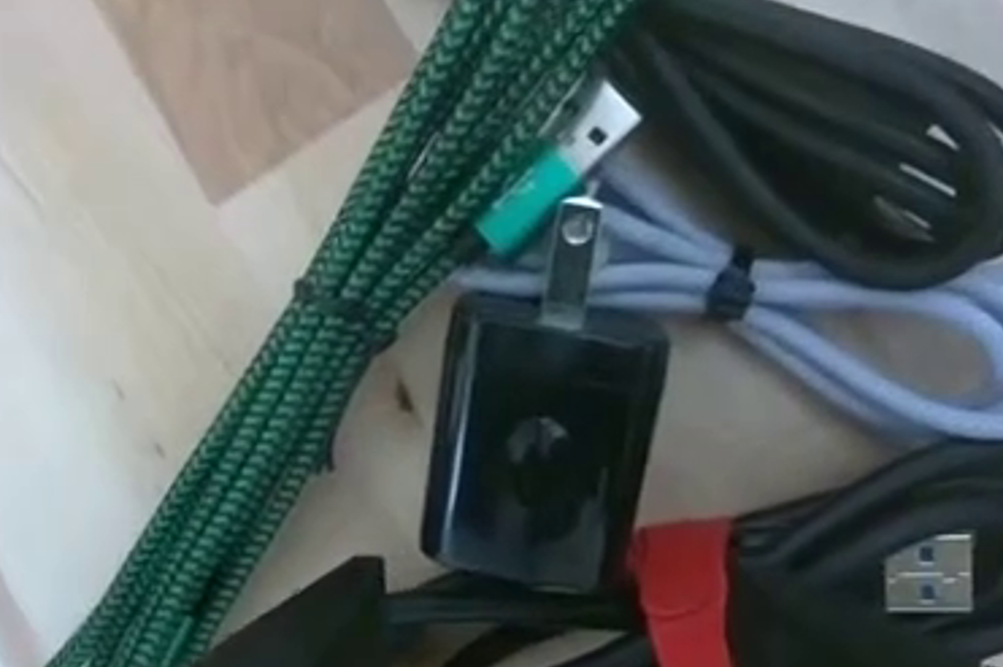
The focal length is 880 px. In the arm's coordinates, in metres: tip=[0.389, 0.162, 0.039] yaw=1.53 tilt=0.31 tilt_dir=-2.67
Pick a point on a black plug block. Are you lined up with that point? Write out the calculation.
Black plug block: pixel (539, 446)
Spot straight below the gripper: (569, 552)
Error right in the picture: about -0.005 m
Error up in the picture: about 0.016 m
Picture right, in the arm's axes = (cos(yaw), sin(yaw)) = (cos(1.53), sin(1.53)) = (0.041, 0.999)
Picture up, in the arm's axes = (-sin(yaw), cos(yaw)) = (-0.999, 0.041)
Move = error right * picture right + error up * picture up = -0.005 * (0.041, 0.999) + 0.016 * (-0.999, 0.041) = (-0.016, -0.004) m
Target = tip + move = (0.389, 0.162) + (-0.016, -0.004) = (0.373, 0.158) m
Distance to move = sqrt((-0.016)^2 + (-0.004)^2) = 0.016 m
Lined up (within 0.02 m)? 0.016 < 0.02, so yes
